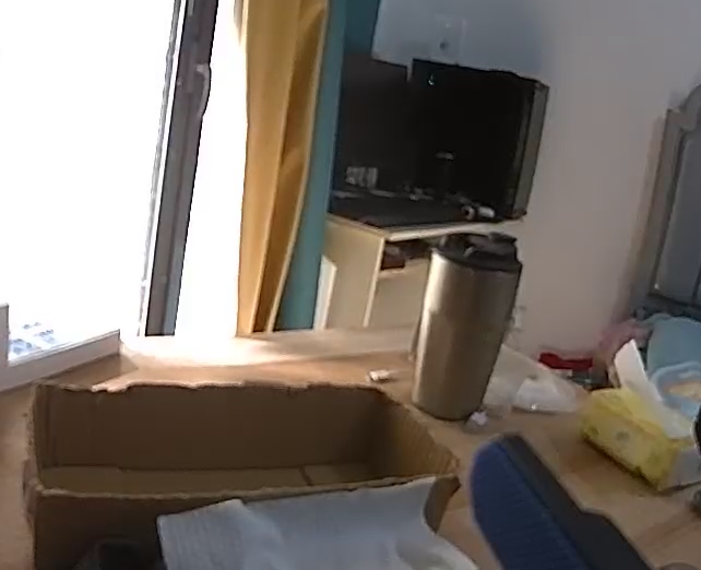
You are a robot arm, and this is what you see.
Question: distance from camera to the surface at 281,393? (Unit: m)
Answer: 0.483 meters

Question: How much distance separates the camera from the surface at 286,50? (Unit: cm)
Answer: 118.2 centimeters

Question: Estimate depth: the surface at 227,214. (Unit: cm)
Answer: 127.0 centimeters

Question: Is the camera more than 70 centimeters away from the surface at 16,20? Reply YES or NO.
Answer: YES

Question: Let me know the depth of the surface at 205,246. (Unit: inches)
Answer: 60.8 inches

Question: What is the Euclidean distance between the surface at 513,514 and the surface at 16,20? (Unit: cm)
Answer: 144.3 centimeters

